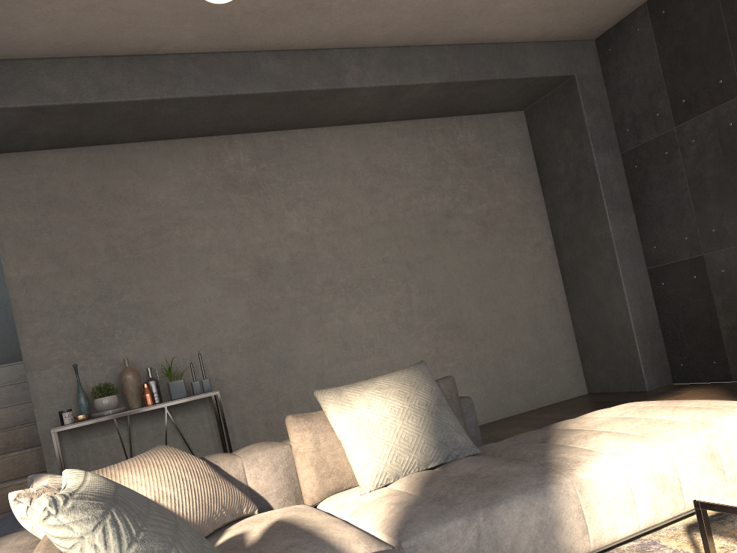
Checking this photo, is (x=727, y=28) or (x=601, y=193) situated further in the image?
(x=601, y=193)

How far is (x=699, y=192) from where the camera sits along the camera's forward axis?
17.0 feet

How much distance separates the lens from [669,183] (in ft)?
17.8

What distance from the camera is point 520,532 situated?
1.98 m

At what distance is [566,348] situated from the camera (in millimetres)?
6190

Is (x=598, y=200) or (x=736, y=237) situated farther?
(x=598, y=200)

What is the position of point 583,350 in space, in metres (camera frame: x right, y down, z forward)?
(2.01, 0.69, 6.18)

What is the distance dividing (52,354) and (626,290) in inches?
178

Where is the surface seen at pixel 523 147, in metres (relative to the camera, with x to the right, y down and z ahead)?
(1.46, -1.21, 6.40)

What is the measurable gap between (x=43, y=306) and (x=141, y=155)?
132 centimetres

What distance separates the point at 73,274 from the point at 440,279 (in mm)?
2947

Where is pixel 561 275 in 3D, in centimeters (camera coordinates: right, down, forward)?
(183, -1, 631)

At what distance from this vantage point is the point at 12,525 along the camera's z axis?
6.39 feet

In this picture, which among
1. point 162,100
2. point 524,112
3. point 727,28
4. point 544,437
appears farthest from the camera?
point 524,112

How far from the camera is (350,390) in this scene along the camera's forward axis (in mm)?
2658

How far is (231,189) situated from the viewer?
5260 mm

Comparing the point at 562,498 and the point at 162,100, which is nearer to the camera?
the point at 562,498

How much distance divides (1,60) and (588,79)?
446 cm

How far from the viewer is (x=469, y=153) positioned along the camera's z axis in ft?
20.2

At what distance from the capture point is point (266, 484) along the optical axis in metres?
2.56

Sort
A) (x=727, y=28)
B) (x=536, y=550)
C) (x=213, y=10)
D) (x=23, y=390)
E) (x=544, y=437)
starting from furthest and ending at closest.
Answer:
(x=23, y=390) → (x=727, y=28) → (x=213, y=10) → (x=544, y=437) → (x=536, y=550)

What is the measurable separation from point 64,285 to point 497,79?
3.67 metres

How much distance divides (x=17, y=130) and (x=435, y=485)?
371cm
